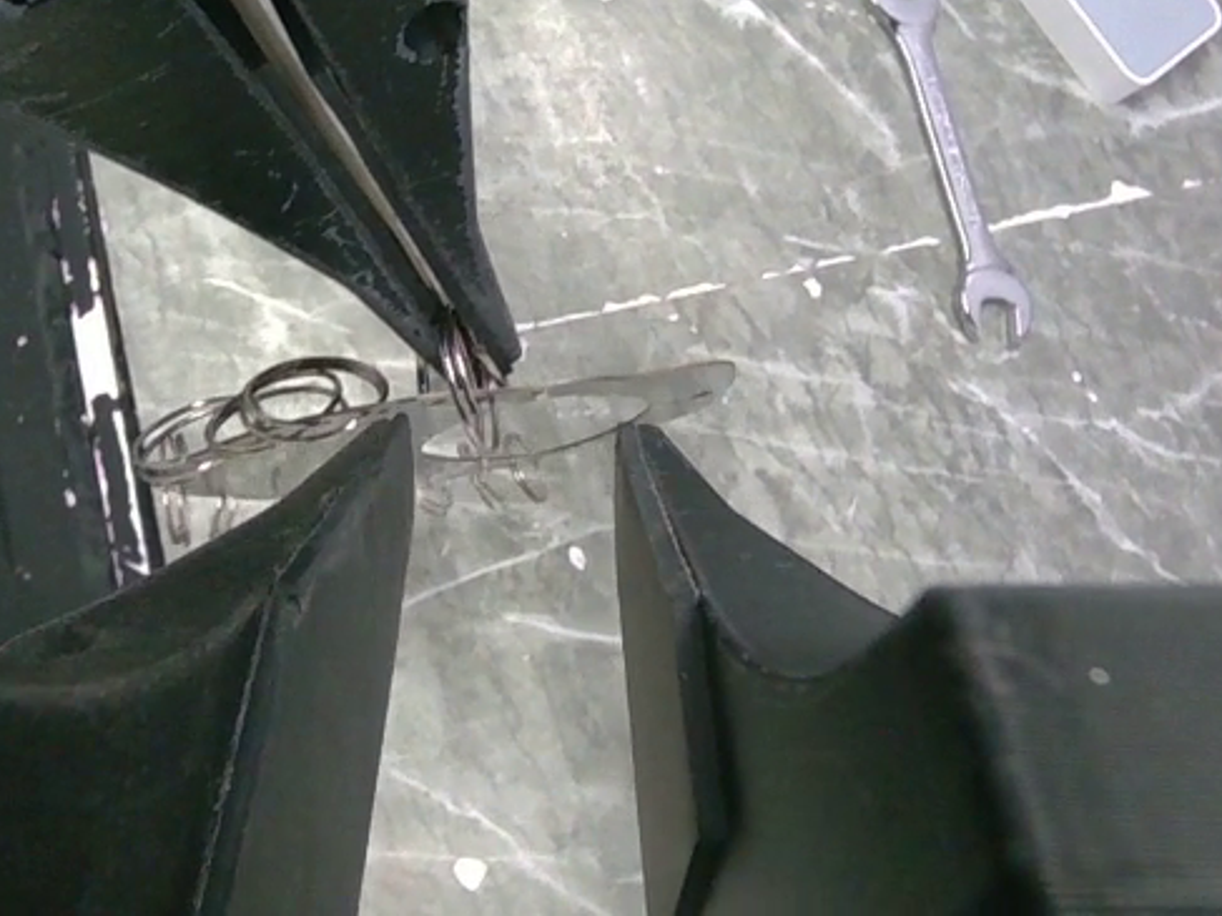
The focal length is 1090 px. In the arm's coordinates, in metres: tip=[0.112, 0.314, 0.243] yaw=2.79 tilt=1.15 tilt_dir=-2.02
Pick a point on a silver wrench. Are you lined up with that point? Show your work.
Silver wrench: pixel (992, 287)
Going straight down, the gripper lands at: (394, 545)
Error right in the image ≈ 0.238 m
Error up in the image ≈ 0.106 m
Image right, in the arm's axes = (cos(yaw), sin(yaw)) = (cos(2.79), sin(2.79)) = (-0.939, 0.344)
Image up, in the arm's axes = (-sin(yaw), cos(yaw)) = (-0.344, -0.939)
Move = error right · image right + error up · image up = 0.238 · (-0.939, 0.344) + 0.106 · (-0.344, -0.939) = (-0.260, -0.018) m
Target = tip + move = (0.112, 0.314) + (-0.260, -0.018) = (-0.148, 0.296) m
Distance to move = √((-0.260)² + (-0.018)²) = 0.261 m
Lined up (within 0.02 m)? 0.261 ≥ 0.02, so no
